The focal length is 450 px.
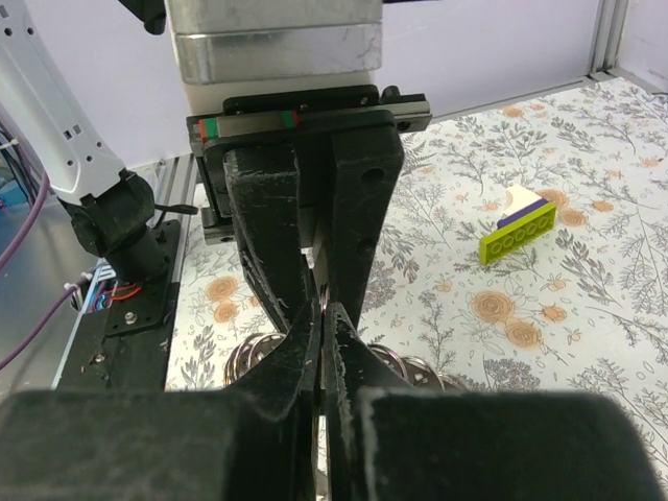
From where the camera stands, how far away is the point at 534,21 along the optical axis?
0.748 metres

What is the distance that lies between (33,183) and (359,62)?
2.836 feet

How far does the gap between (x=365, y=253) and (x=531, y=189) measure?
18.29 inches

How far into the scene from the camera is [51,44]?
0.665m

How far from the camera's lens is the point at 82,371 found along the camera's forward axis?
1.563 feet

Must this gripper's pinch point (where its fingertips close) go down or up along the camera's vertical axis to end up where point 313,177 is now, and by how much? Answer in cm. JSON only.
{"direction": "up", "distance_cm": 4.4}

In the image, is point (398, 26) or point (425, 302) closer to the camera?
point (425, 302)

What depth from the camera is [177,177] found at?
2.494ft

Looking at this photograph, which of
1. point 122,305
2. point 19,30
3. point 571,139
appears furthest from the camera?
point 571,139

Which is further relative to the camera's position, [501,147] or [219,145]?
[501,147]

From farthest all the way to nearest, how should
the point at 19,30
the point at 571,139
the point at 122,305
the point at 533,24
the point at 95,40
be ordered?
the point at 533,24, the point at 95,40, the point at 571,139, the point at 122,305, the point at 19,30

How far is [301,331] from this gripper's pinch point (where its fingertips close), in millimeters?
37

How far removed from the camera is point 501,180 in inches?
23.04

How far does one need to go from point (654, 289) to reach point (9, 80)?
607 mm

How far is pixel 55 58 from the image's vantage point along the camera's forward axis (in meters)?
0.679

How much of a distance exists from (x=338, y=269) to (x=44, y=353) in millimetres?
496

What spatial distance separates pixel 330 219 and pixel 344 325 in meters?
0.047

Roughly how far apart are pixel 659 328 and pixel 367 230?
0.365 m

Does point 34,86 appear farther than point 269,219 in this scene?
Yes

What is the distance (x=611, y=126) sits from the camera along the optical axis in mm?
626

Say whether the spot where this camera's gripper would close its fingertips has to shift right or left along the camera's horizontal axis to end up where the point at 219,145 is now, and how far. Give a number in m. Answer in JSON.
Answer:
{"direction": "left", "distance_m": 0.030}

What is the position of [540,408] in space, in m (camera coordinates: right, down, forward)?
(0.015, 0.012, 0.033)

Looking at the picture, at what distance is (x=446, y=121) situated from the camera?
2.375 ft

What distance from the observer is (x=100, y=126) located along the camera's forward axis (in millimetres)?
761

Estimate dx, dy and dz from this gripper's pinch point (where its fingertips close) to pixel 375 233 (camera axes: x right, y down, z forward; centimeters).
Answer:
(1.8, -2.6, 1.3)

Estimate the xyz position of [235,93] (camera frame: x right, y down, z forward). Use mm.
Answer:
(-30, -48, 136)

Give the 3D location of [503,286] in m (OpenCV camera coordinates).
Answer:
(0.171, 0.037, 0.459)
